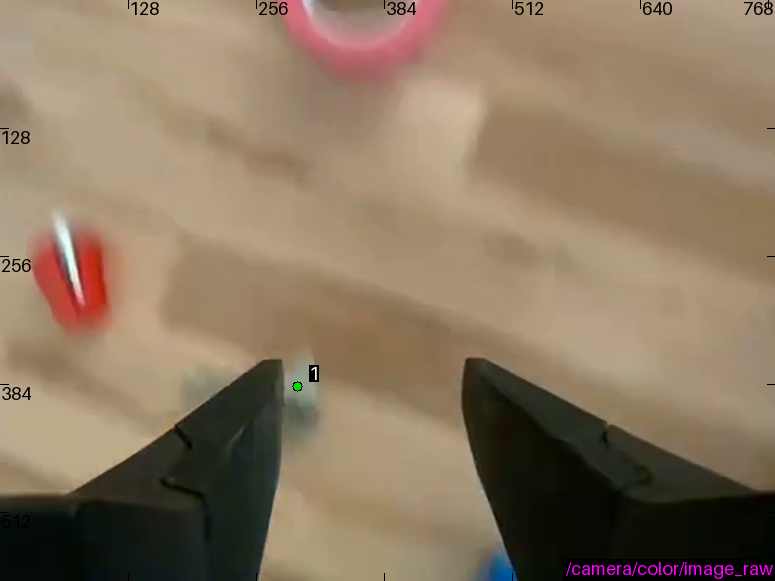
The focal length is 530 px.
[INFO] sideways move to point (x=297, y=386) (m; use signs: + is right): -0.025
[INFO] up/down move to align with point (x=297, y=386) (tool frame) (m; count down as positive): 0.065
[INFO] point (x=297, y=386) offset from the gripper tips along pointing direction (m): 0.104
